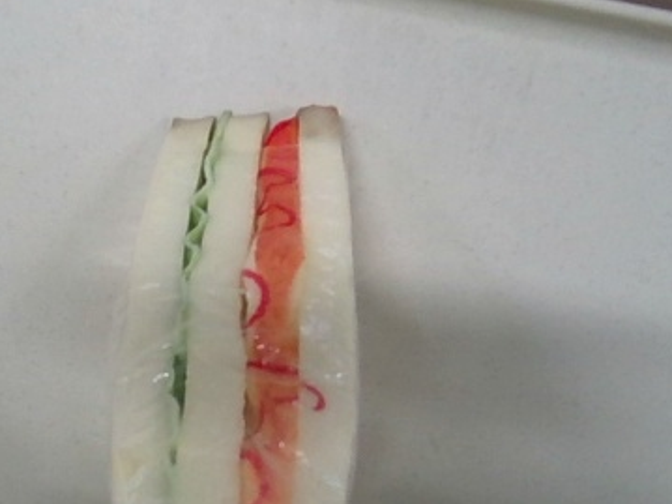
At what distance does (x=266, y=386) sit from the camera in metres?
0.15

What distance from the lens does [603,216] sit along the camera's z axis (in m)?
0.21

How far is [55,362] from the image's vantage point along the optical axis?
211 mm

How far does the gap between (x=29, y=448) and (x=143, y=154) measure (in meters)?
0.10

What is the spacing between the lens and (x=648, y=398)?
21.9 centimetres

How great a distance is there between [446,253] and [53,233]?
0.373ft

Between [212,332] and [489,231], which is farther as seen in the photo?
[489,231]

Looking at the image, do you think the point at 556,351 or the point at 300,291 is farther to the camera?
the point at 556,351

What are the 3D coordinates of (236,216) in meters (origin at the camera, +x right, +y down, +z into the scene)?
(-0.024, -0.008, 0.178)

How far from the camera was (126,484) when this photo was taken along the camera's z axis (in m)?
0.14

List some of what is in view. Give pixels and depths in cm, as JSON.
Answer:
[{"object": "sandwich", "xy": [233, 420], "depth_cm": 14.5}]

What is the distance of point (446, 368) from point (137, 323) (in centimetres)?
9.7

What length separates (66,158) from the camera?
205 mm

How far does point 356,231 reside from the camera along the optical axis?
0.21 m

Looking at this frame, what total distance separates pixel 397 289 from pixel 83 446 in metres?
0.11

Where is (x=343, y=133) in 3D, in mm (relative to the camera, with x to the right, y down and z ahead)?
(2, -32, 207)

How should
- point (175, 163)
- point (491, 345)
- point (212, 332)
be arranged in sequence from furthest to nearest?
point (491, 345) → point (175, 163) → point (212, 332)

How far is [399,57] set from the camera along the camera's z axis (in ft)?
0.67
